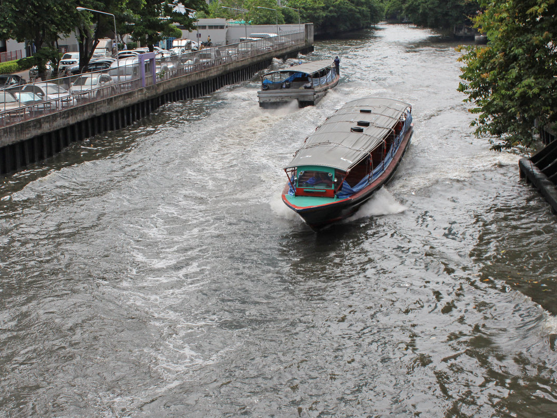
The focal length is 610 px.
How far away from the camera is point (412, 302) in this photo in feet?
47.7

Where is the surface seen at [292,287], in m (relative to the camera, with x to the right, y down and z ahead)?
(0.34, 1.98, 15.29)

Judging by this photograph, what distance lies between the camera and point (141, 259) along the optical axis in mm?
16675

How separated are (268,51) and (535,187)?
4458cm

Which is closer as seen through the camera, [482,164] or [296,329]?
[296,329]

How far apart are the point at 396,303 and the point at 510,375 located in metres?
3.35

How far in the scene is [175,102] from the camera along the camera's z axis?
40833 mm

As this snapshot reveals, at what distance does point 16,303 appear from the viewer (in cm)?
1433

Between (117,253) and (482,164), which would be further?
(482,164)

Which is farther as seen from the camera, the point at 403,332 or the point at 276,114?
the point at 276,114

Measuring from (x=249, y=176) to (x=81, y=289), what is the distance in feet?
34.2

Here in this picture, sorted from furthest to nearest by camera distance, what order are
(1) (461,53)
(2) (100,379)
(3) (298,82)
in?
(1) (461,53)
(3) (298,82)
(2) (100,379)

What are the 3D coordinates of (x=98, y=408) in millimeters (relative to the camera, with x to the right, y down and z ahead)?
(-3276, 3628, 11027)

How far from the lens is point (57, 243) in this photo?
1767 centimetres

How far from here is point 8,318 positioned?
1370 cm

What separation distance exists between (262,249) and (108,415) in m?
7.55

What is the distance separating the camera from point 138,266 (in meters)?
16.3

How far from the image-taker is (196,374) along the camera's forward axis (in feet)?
39.0

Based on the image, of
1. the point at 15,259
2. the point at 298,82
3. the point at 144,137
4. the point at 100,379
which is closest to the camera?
the point at 100,379

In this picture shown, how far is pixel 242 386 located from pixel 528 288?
7.61 metres

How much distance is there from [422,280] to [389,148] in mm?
8956

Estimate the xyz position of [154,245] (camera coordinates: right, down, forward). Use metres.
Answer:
(-3.61, 1.05, 17.63)

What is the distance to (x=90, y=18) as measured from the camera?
4046 cm
